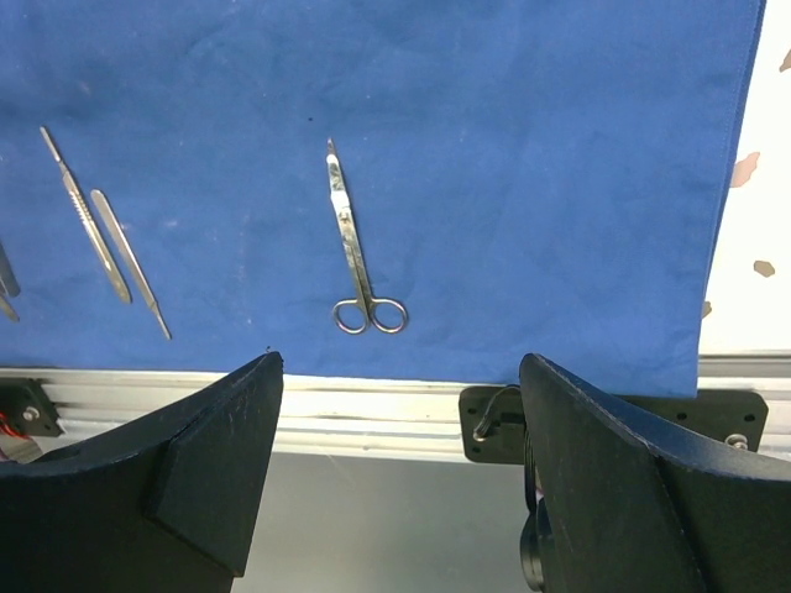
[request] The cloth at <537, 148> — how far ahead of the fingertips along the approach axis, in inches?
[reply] About 5.9 in, forward only.
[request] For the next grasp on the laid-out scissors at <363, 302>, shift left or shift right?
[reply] Left!
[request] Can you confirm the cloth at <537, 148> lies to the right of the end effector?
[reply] yes
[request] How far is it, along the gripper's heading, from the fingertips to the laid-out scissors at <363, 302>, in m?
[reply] 0.133 m in the pointing direction.
